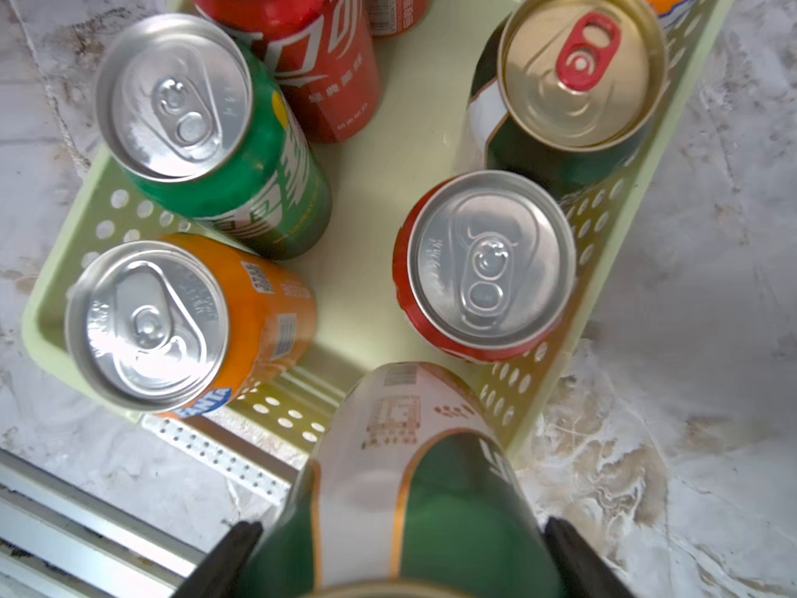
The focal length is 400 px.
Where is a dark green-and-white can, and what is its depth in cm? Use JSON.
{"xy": [571, 68], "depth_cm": 12.8}
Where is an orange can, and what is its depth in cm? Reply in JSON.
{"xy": [189, 321], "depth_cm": 13.3}
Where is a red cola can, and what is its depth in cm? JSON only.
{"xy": [291, 9], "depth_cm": 14.2}
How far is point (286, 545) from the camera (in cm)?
7.1
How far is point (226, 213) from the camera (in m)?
0.15
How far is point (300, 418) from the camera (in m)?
0.23
